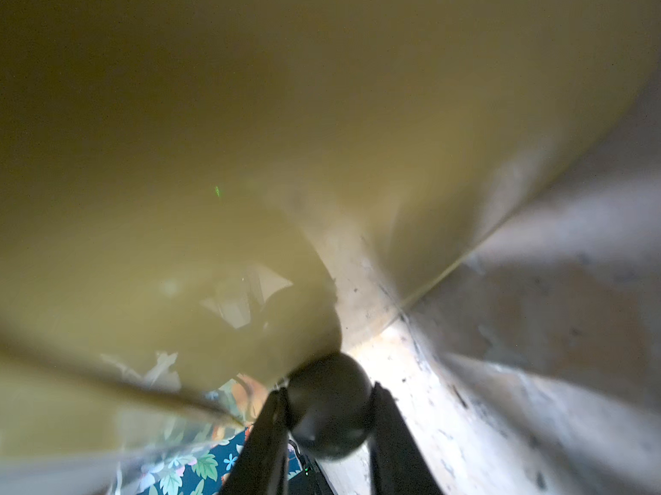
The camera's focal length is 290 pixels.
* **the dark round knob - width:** 2.4 cm
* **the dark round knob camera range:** 8.3 cm
